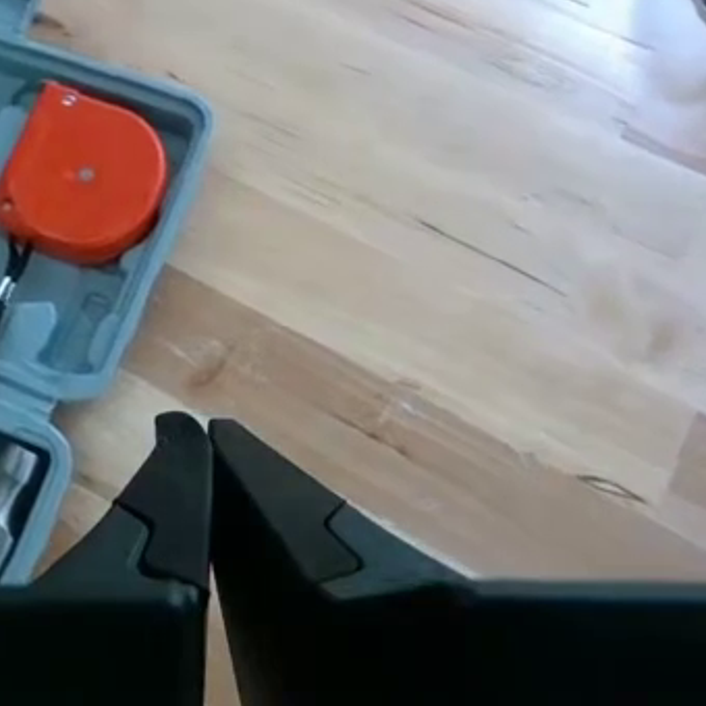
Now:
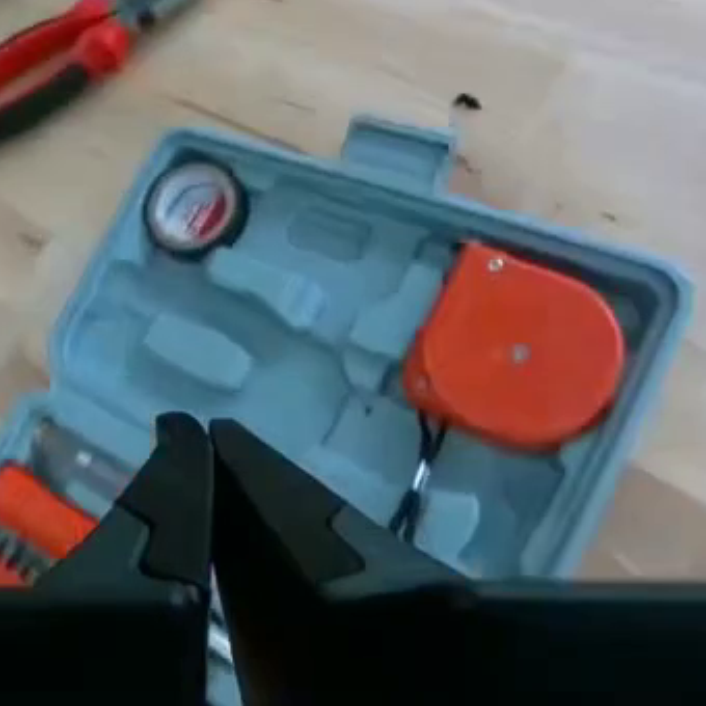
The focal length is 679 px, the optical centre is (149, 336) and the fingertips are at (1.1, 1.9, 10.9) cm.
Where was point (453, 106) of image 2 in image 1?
out of view
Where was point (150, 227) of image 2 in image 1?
out of view
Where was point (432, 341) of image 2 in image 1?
[18, 172]
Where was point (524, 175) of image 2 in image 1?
[108, 39]
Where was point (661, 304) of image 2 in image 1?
[194, 132]
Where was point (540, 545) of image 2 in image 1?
[102, 339]
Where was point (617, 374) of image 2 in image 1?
[160, 188]
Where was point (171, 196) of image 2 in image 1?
out of view
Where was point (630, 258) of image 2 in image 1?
[170, 93]
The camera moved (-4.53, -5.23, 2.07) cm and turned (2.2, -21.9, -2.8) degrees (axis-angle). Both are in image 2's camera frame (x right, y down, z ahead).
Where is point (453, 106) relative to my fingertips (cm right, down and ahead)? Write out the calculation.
Same point in image 1: out of view, so can't triangulate
Estimated depth ≈ 27.7 cm
Right of the camera ≈ 12.6 cm
Down from the camera ≈ -9.5 cm
From the fingertips = (right, down, depth) - fingertips = (12.6, -9.5, 27.7) - (1.1, 1.9, 10.9) = (11.5, -11.4, 16.8) cm
If I closed now, would that point be between the fingertips? no
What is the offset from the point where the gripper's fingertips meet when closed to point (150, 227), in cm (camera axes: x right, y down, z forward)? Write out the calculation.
Same point in image 1: out of view, so can't triangulate
Estimated depth ≈ 29.5 cm
Right of the camera = (x - centre x) * depth / focal length = (150 - 149) * 29.5 / 679 = 0.0 cm
Down from the camera = (y - centre y) * depth / focal length = (227 - 336) * 29.5 / 679 = -4.7 cm
From the fingertips = (right, down, depth) - fingertips = (0.0, -4.7, 29.5) - (1.1, 1.9, 10.9) = (-1.1, -6.6, 18.6) cm
If I closed now, would that point be between the fingertips? no
